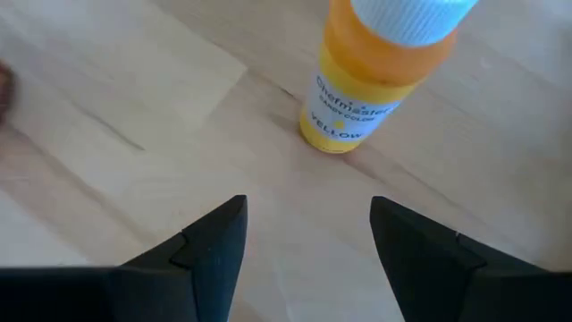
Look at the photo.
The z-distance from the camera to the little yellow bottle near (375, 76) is 8 cm.
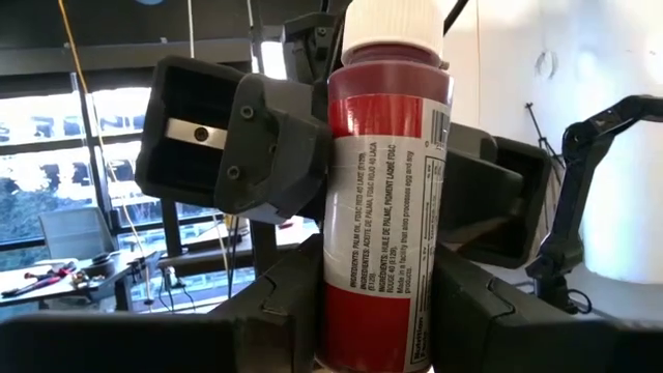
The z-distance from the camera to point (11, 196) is 288 cm.
